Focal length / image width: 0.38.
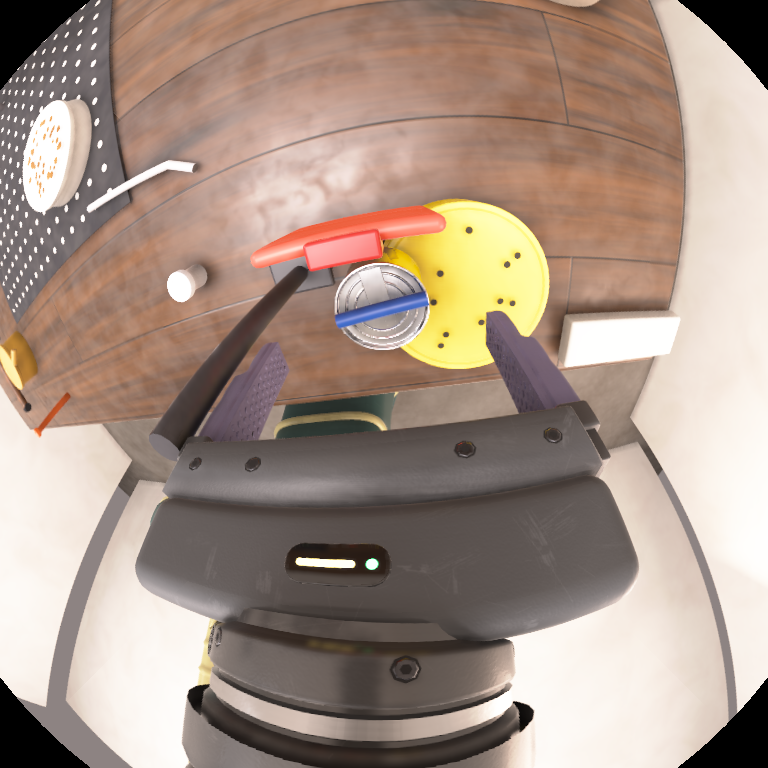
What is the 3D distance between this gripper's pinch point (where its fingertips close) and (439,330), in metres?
0.12

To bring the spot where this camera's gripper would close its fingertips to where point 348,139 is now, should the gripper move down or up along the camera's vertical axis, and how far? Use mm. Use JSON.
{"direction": "up", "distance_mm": 185}

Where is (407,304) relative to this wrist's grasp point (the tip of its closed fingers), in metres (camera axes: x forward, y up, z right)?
(0.023, 0.026, 0.016)

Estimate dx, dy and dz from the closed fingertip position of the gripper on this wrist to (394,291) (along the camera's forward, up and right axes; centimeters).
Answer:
(2.7, 3.6, 0.8)

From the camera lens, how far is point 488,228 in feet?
0.64

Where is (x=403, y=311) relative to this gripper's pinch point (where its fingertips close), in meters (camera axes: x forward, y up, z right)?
(0.028, 0.023, 0.014)

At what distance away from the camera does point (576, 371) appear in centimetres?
120.8

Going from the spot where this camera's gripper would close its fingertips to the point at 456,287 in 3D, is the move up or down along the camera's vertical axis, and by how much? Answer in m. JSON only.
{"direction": "up", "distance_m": 0.057}

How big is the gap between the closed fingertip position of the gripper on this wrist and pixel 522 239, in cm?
15.4

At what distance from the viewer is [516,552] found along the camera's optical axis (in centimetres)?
3.9

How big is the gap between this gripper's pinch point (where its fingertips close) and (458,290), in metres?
0.11

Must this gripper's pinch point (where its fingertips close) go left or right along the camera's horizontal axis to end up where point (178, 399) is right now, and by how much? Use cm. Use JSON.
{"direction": "left", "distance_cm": 8.2}

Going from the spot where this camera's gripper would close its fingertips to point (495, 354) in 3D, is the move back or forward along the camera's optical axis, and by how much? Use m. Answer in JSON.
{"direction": "back", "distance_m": 0.021}

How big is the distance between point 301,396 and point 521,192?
1.105 feet

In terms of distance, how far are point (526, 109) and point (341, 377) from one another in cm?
34.9

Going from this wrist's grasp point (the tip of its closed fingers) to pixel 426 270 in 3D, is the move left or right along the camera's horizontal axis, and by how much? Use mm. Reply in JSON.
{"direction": "right", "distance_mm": 36}

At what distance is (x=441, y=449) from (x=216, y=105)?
33.3 cm

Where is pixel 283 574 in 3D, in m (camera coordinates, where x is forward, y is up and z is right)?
(0.042, -0.034, -0.018)

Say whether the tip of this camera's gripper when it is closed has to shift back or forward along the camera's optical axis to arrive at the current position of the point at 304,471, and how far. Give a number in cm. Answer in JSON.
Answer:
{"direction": "back", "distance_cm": 8.9}

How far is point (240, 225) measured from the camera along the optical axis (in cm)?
23.0
